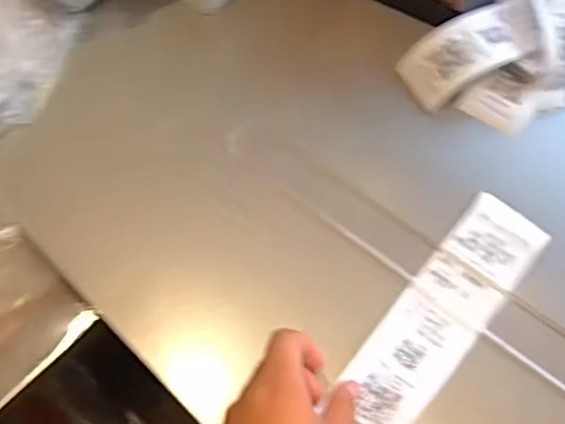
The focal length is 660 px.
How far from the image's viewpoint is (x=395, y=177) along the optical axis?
0.802 meters

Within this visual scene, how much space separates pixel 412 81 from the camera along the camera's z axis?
1.937ft

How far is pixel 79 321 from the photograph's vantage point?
0.559m

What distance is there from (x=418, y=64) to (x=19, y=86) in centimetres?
35.8

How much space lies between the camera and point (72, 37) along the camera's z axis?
618 mm

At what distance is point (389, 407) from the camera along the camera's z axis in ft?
1.523

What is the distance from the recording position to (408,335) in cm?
49.6

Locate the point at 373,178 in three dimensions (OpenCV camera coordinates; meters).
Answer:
(0.110, -0.042, 0.817)

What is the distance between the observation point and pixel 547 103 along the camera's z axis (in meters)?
0.574

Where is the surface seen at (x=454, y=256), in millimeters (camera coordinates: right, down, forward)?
(129, 32, 522)

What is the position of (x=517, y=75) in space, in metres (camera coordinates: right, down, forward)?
(0.198, -0.117, 0.571)

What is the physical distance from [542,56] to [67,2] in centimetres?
43.0

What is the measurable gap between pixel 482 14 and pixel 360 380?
0.325 meters

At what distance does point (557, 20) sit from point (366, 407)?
347mm

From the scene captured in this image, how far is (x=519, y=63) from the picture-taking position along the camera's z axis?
1.851 ft

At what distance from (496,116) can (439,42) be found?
0.079 meters

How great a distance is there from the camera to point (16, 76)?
554 mm
